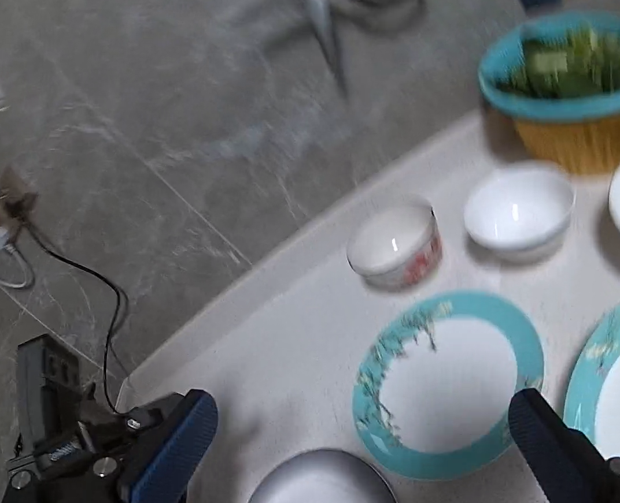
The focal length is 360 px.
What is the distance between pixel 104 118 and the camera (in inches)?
16.08

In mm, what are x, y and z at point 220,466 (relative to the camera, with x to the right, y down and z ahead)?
(-122, 265, 380)

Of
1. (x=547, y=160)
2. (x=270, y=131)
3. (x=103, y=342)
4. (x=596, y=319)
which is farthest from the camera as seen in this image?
(x=103, y=342)

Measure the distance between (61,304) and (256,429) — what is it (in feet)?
1.443

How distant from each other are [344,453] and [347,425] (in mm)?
40

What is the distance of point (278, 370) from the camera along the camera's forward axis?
426 mm

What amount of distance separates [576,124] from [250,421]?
0.494 m

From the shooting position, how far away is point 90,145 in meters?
0.423

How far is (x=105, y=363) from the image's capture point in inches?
24.27

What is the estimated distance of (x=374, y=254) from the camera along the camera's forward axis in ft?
1.296

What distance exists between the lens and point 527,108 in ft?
0.967

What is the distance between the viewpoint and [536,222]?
312 mm

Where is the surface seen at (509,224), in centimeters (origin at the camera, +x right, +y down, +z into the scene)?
(20.2, -3.2, 32.4)

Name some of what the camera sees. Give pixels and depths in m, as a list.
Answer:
- plain white bowl (519, 212): 0.326 m
- teal-rimmed plate (447, 384): 0.248 m
- grey marbled wall (129, 92): 0.398 m

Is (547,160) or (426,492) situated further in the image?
(547,160)

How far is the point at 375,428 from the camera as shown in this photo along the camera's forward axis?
0.259 meters

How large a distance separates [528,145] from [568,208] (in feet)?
0.422

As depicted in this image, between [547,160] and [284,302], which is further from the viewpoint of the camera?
[284,302]
